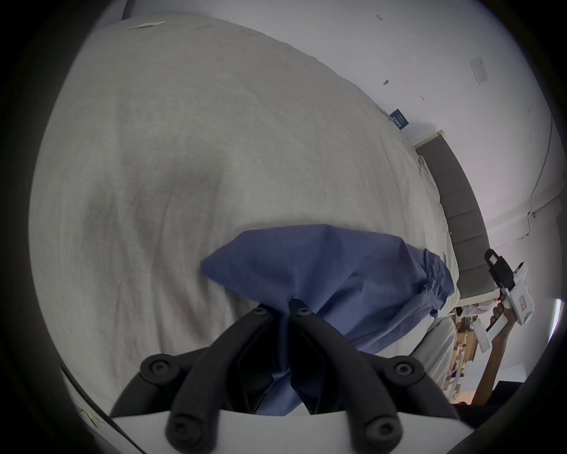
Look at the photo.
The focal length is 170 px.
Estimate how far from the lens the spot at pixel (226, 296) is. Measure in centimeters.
10.0

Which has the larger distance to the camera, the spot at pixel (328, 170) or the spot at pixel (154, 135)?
spot at pixel (328, 170)

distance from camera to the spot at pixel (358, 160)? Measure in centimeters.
26.1

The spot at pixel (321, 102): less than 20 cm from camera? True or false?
false

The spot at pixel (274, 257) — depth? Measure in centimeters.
11.7

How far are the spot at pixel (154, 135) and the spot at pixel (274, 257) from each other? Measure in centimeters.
14.0

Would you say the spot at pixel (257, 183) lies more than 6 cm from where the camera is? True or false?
true

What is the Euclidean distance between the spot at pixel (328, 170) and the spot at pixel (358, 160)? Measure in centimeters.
10.9

